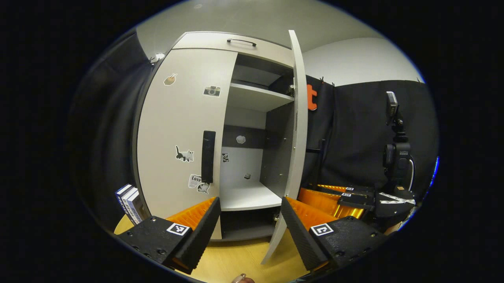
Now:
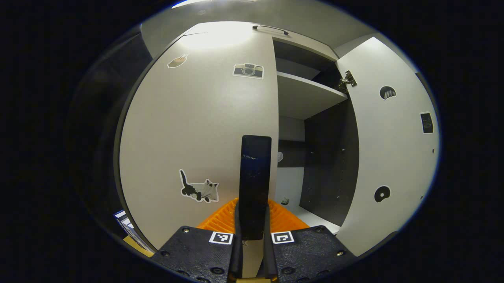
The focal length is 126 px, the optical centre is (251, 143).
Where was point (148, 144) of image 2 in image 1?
[158, 135]
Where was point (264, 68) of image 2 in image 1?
[221, 89]
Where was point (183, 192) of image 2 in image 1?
[177, 160]
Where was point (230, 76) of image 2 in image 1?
[201, 96]
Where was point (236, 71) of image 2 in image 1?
[205, 92]
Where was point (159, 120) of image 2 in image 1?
[163, 122]
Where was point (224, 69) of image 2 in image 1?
[198, 90]
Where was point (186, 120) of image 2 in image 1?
[178, 123]
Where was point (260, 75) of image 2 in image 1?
[218, 94]
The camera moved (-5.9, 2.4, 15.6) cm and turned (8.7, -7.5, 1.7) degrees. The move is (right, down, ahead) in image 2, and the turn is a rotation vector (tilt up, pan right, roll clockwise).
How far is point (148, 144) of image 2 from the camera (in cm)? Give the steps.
Match in image 1: (158, 135)
Lens distortion: too large to triangulate
Estimated depth ≈ 13.4 cm
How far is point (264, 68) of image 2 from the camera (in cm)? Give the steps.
Match in image 1: (221, 89)
Lens distortion: too large to triangulate
Estimated depth ≈ 18.1 cm
